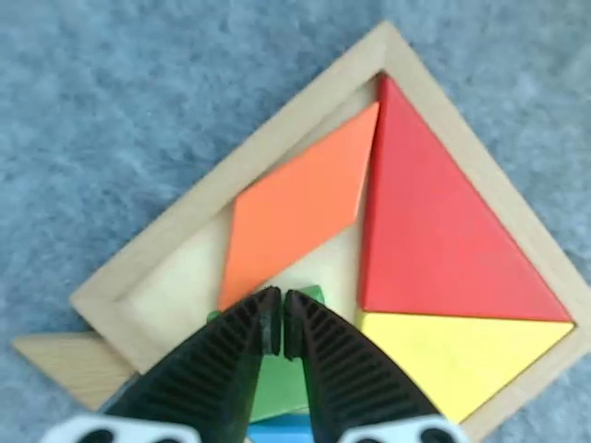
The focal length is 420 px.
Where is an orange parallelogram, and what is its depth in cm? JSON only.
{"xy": [295, 208], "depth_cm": 12.1}
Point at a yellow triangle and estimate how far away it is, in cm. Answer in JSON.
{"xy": [452, 354], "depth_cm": 13.3}
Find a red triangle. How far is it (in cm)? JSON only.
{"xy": [434, 240], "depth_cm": 12.7}
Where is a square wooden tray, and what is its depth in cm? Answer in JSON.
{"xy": [241, 174], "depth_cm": 12.0}
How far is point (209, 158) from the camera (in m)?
0.129
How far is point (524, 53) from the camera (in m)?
0.129
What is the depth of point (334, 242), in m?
0.130
